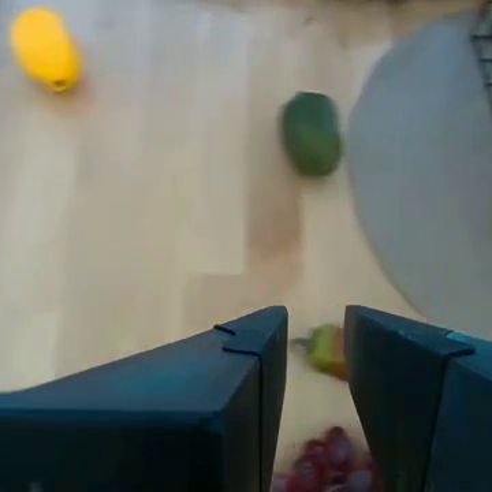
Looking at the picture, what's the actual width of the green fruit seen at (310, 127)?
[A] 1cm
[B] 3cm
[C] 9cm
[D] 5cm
D
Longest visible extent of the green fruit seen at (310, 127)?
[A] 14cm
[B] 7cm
B
